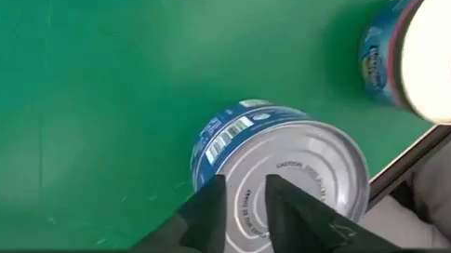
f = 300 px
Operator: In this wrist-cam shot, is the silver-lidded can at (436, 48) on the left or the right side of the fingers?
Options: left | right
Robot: right
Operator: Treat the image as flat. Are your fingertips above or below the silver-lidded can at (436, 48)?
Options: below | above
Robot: below
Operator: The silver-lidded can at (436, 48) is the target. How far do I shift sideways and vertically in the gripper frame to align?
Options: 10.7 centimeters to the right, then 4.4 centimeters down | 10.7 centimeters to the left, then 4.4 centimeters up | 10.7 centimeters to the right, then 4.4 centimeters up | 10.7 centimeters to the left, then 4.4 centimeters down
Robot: 10.7 centimeters to the right, then 4.4 centimeters up
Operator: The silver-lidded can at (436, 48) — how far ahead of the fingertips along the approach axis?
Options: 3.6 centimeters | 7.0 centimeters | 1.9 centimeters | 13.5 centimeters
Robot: 7.0 centimeters
